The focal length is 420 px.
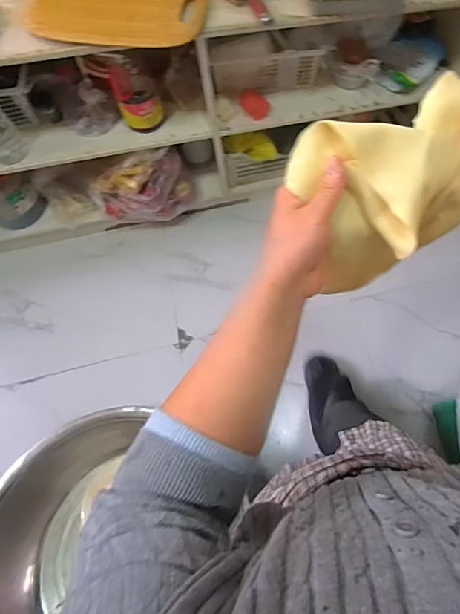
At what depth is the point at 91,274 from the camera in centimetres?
138.7

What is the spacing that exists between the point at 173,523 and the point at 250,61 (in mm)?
1054

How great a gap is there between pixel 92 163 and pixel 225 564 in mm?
1192

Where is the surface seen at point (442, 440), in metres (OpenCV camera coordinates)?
(0.604, 0.357, 1.198)

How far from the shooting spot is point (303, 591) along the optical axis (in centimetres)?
25.0

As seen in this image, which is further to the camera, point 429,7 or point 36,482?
point 36,482

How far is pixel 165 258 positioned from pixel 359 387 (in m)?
0.73

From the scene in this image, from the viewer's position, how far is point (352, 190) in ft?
1.08

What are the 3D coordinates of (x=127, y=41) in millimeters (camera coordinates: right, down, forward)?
(-209, -547, 798)

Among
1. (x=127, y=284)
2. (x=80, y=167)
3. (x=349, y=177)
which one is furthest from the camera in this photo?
(x=127, y=284)

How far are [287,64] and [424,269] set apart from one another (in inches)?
29.88

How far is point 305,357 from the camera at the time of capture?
1.35 meters

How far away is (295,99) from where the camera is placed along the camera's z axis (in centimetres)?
106.7

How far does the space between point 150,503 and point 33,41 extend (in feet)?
2.88

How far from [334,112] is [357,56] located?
17.1 centimetres

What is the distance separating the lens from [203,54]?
0.84m

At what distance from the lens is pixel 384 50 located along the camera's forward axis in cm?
108.6

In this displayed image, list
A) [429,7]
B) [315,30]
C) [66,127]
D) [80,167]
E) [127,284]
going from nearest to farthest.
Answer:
[429,7]
[315,30]
[66,127]
[80,167]
[127,284]

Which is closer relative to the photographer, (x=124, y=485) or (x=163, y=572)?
(x=163, y=572)

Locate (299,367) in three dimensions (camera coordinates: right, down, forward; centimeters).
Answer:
(22.9, 16.9, 134.9)

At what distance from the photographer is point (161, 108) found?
103.9 centimetres

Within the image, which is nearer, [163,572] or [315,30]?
[163,572]

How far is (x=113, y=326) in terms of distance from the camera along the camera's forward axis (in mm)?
1398
